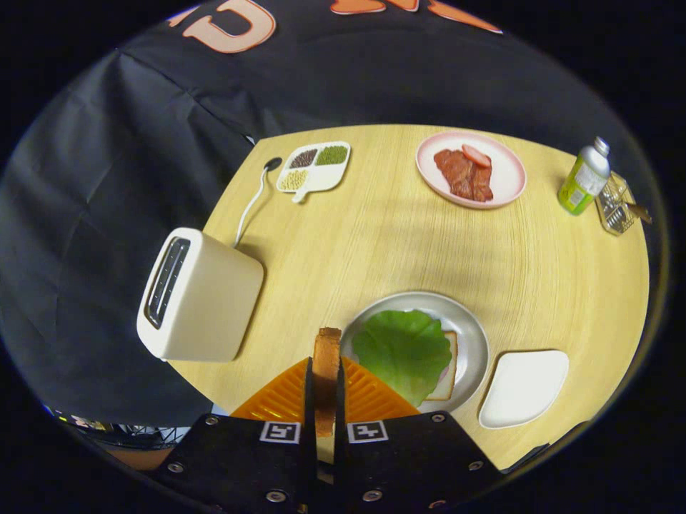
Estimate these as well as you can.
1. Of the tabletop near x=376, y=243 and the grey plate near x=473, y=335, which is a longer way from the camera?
tabletop
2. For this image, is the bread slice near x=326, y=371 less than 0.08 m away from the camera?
nope
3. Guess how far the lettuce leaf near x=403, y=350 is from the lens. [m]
0.270
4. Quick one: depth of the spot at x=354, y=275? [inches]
14.1
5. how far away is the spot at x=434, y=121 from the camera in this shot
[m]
0.486
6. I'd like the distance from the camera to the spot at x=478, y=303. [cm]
27.7
